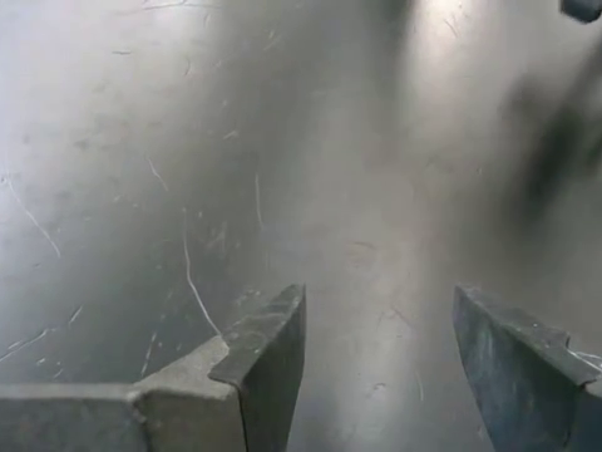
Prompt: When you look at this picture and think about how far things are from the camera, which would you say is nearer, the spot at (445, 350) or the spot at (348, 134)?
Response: The spot at (445, 350)

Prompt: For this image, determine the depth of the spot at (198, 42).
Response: 15.1 inches

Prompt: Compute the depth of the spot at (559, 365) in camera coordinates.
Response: 2.3 inches

